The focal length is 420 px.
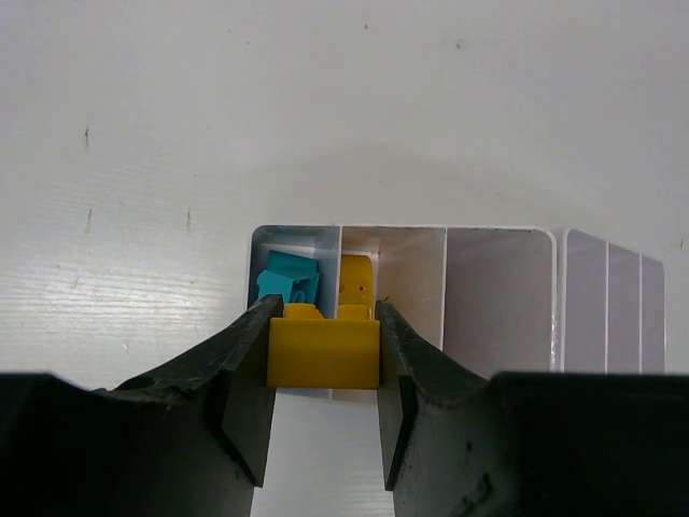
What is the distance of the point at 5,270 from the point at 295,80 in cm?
23.7

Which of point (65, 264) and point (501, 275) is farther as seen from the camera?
point (65, 264)

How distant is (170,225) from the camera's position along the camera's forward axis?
0.293m

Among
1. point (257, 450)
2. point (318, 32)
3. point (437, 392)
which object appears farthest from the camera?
point (318, 32)

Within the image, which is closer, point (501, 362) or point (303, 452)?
point (501, 362)

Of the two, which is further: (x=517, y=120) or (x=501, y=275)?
(x=517, y=120)

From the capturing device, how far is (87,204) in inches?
11.12

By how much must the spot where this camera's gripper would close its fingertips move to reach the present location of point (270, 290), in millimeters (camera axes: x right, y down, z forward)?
(-34, -2, 78)

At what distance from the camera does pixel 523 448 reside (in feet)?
0.117

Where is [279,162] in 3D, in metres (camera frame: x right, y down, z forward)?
(-0.048, -0.074, 0.314)

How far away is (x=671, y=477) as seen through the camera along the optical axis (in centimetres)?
2.9

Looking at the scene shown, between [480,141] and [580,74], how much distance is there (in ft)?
0.419

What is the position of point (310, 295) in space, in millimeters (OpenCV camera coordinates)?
(-19, 19, 240)

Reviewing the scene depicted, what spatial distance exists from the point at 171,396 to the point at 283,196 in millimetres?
259

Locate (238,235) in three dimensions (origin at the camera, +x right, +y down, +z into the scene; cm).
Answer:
(-7.6, -1.9, 30.3)

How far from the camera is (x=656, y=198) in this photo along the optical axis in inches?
15.36

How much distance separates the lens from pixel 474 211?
346 millimetres

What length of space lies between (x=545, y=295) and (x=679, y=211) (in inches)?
11.69

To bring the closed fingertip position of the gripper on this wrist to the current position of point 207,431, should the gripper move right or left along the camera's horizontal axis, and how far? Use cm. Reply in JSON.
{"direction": "left", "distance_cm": 1.7}

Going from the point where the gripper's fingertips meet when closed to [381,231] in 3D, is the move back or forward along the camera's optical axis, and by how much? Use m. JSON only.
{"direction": "forward", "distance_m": 0.081}

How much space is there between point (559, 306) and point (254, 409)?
0.515 feet

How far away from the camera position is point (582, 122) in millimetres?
379

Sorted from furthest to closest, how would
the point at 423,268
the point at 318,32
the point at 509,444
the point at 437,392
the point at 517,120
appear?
1. the point at 517,120
2. the point at 318,32
3. the point at 423,268
4. the point at 437,392
5. the point at 509,444

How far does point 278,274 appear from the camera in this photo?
0.741ft

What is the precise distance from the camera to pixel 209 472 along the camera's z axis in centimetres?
7.4

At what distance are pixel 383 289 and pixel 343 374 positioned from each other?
179 millimetres

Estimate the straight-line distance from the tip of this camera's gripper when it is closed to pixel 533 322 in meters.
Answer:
0.120
